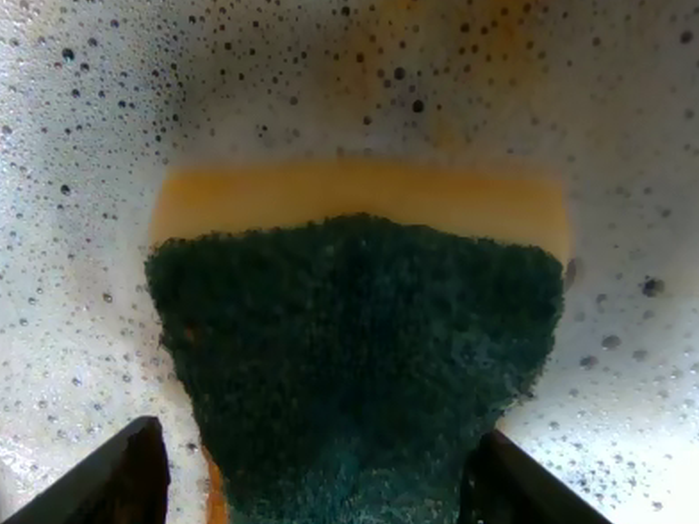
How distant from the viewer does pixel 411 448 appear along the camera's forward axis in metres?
0.086

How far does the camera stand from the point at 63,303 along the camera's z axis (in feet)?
0.313

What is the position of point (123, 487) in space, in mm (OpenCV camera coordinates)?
(-29, 29, 74)

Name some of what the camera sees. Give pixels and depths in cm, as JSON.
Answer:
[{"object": "green-yellow sponge", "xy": [357, 334], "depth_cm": 7.9}]

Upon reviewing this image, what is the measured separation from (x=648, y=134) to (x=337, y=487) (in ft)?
0.224

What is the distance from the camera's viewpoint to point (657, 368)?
0.099 meters

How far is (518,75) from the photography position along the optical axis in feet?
0.269

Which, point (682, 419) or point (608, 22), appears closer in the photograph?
point (608, 22)

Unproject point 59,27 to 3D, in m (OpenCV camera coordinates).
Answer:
(-0.042, -0.034, 0.079)

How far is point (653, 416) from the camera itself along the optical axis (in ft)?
0.336

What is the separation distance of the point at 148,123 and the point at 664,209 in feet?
0.257

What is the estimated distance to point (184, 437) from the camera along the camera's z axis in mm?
106

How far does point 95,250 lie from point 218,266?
2.8 centimetres

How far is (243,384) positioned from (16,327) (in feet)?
0.149

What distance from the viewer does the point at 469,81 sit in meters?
0.082

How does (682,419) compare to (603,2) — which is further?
(682,419)

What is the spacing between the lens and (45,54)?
81 mm
